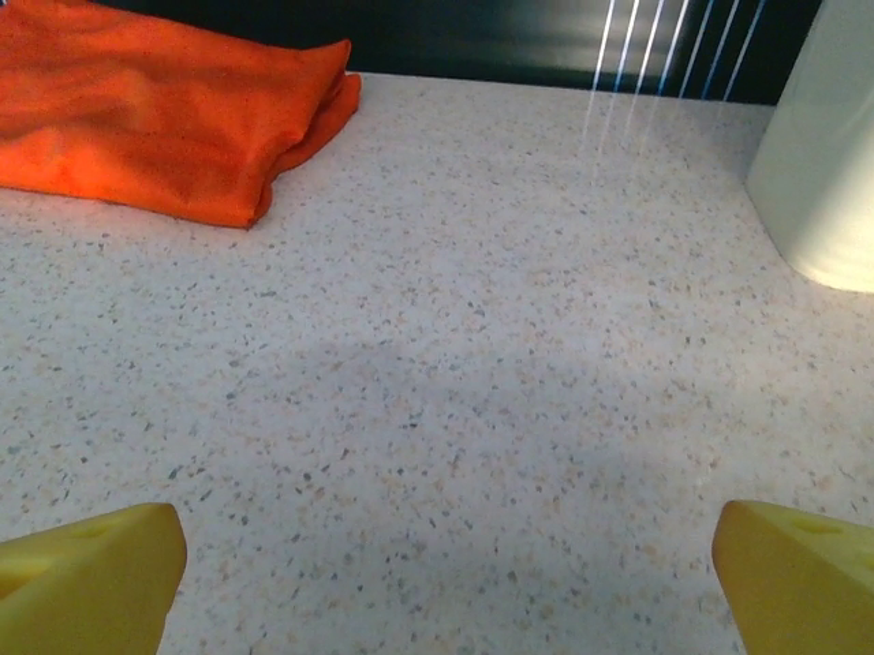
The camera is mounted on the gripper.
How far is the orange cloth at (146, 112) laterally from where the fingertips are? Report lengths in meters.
Something like 0.183 m to the left.
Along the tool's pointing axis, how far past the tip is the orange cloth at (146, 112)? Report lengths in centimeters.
About 28.5 cm, forward only.
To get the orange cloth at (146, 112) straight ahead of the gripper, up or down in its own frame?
Shift up.
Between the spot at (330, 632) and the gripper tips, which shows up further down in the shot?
The spot at (330, 632) is further down in the shot.
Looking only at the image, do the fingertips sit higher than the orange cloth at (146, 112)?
No.
